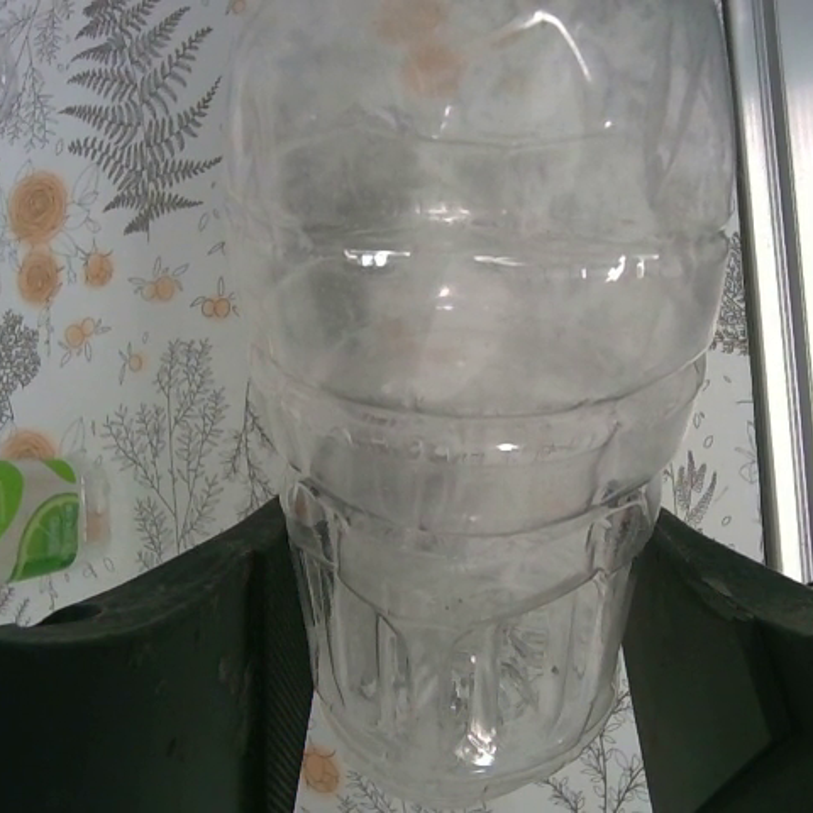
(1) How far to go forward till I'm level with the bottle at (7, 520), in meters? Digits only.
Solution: 0.063
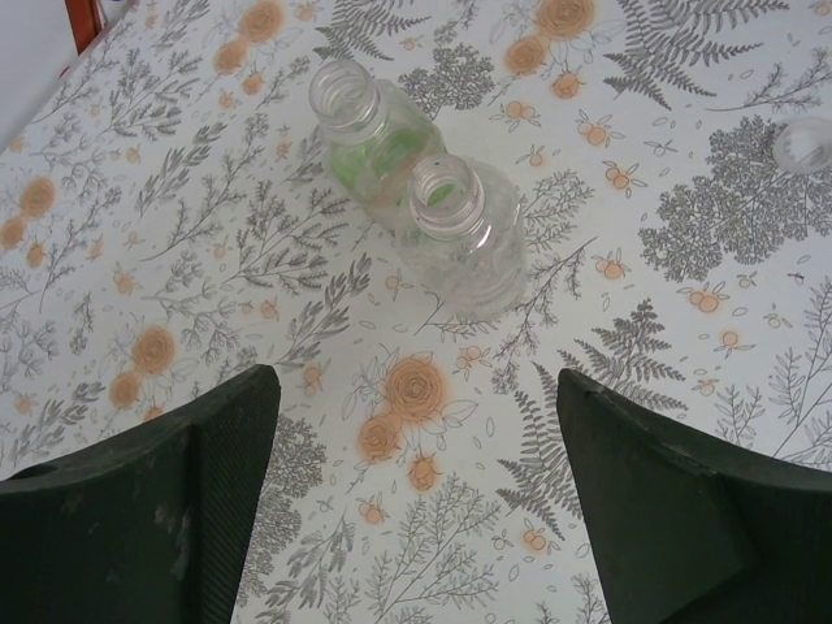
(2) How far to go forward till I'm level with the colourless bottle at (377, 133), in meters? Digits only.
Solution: 0.137
